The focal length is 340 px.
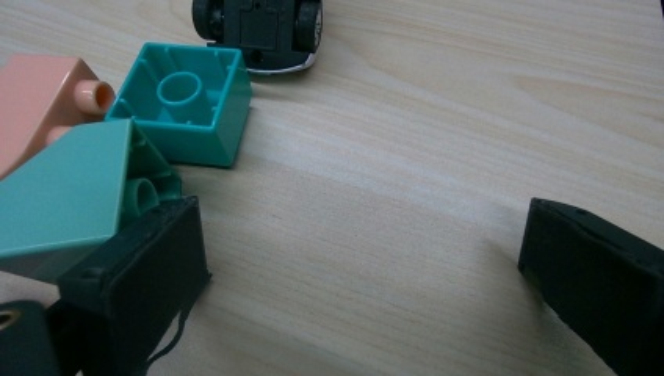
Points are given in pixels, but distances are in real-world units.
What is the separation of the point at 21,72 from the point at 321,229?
92 millimetres

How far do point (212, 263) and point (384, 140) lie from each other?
69 millimetres

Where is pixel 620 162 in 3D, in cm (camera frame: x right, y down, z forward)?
(9.8, -0.9, 11.4)

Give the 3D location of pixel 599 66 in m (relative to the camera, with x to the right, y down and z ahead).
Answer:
(0.106, -0.048, 0.134)

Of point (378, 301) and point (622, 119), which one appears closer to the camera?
point (378, 301)

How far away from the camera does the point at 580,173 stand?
0.11 meters

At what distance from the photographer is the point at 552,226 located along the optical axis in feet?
0.24

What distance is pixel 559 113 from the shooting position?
124mm

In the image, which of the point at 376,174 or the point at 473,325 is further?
the point at 376,174

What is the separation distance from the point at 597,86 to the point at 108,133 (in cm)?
16.5

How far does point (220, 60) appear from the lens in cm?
10.8

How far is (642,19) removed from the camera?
0.15 meters

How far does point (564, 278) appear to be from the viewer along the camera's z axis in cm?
7.1

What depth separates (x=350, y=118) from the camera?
0.12 metres

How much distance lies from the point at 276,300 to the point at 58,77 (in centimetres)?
8.3

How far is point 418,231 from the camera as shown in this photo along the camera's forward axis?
0.339 feet
